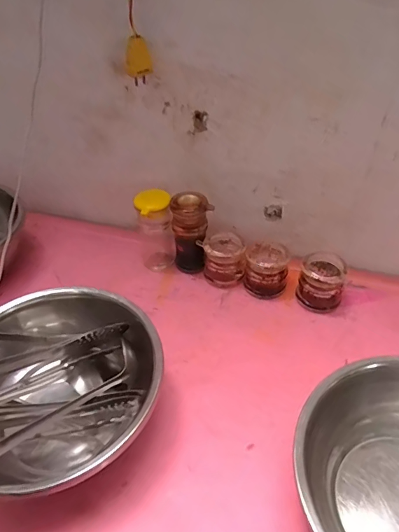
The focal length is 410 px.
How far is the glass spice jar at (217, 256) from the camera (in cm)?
69.3
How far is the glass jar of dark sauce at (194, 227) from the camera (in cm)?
69.3
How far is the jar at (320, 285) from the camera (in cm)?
64.8
